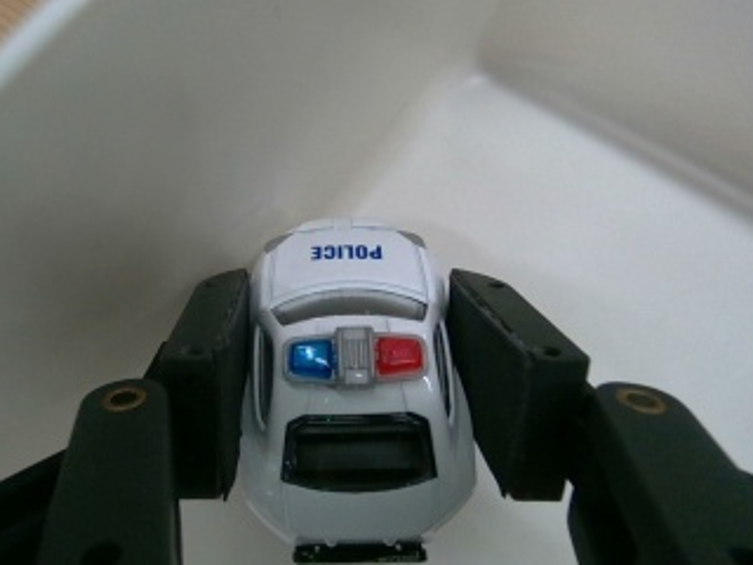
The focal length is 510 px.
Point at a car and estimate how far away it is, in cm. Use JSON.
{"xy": [356, 441], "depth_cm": 8.3}
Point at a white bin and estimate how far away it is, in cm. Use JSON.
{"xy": [568, 135], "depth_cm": 14.1}
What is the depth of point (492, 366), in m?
0.08
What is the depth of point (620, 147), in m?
0.14
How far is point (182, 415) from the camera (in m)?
0.07
